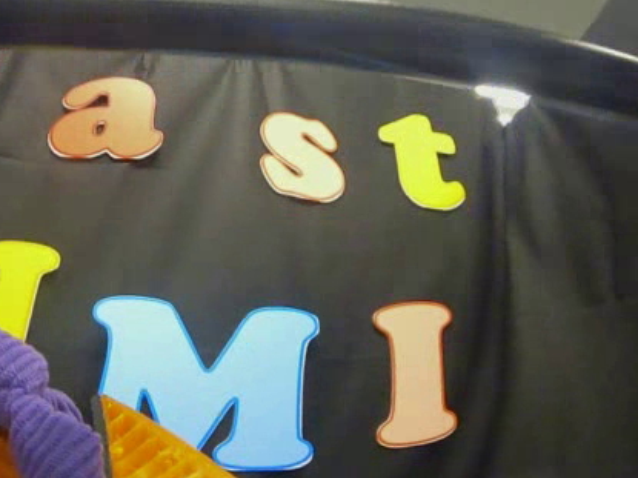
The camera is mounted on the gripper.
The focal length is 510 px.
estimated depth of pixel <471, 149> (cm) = 114.3
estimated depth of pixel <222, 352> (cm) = 71.7
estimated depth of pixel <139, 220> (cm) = 78.1
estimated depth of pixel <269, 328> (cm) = 76.2
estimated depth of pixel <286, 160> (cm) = 95.2
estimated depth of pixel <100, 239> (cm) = 74.0
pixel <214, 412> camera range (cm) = 66.9
